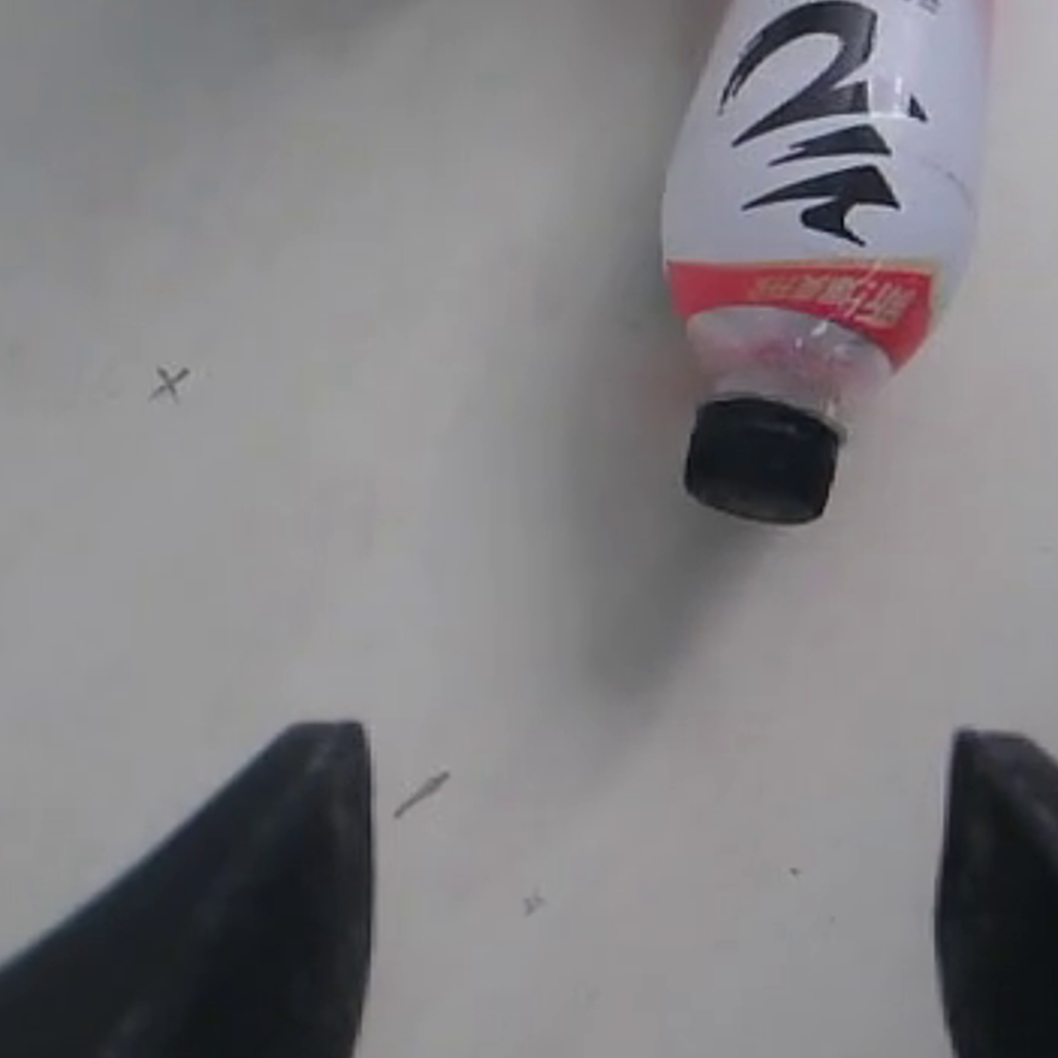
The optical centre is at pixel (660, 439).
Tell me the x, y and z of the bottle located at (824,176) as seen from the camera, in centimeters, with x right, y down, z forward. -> (3.2, -5.1, 28.8)
